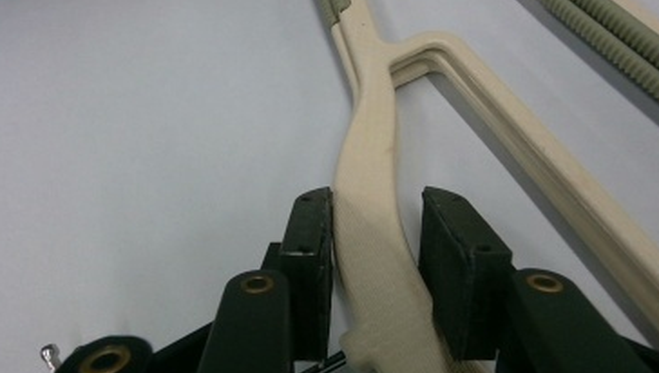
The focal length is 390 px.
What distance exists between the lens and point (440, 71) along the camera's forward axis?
0.135m

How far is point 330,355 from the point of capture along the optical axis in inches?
3.40

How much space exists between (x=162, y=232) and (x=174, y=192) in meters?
0.014

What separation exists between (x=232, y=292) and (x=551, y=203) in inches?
3.61

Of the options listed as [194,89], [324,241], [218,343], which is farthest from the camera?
[194,89]

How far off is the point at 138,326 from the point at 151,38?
0.384 feet

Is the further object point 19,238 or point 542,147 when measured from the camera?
point 19,238

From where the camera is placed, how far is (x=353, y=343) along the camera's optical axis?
0.260ft

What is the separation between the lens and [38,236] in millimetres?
130

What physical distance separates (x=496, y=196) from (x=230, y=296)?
0.273ft

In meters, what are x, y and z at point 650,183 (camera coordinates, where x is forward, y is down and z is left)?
(0.109, -0.001, -0.092)

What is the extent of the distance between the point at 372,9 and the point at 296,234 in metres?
0.116

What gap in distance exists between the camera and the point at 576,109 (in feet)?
0.405

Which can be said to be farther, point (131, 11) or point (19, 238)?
point (131, 11)

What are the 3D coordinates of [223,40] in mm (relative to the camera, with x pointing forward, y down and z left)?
(161, -58, 42)

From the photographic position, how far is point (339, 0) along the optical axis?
146 millimetres

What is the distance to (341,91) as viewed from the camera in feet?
0.459

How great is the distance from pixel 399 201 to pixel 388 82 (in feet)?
0.116

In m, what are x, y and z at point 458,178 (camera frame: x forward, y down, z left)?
(0.117, -0.002, -0.039)

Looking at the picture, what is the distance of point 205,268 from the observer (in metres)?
0.116

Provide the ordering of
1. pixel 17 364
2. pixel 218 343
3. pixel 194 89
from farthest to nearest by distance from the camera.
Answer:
pixel 194 89, pixel 17 364, pixel 218 343

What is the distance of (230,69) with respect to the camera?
15.3cm
